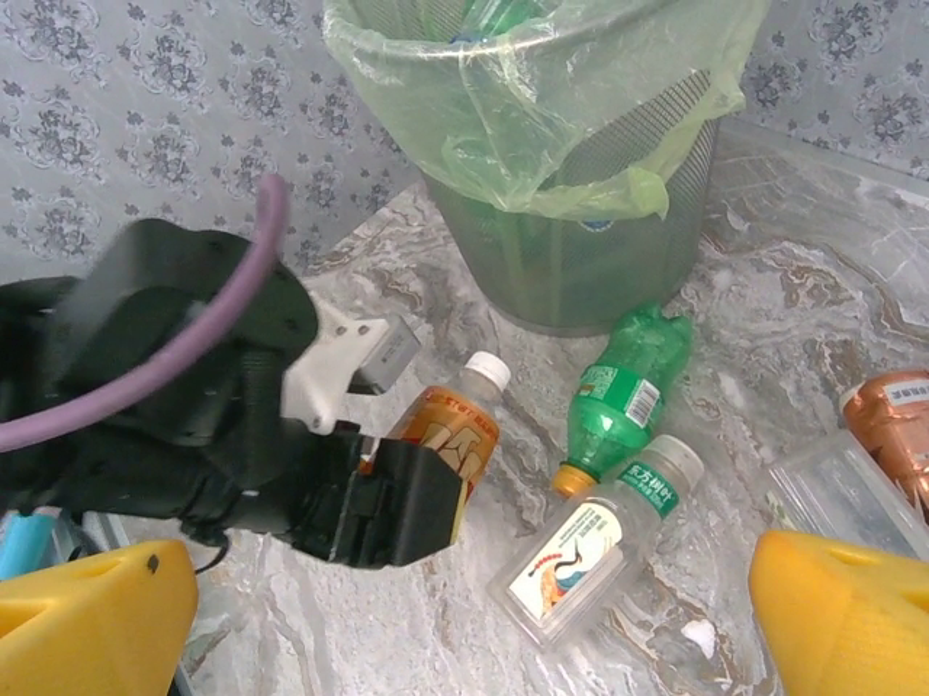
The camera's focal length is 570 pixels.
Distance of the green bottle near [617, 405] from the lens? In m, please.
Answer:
Maybe 0.390 m.
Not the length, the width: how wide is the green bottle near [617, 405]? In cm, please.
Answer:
Maybe 5.8 cm.
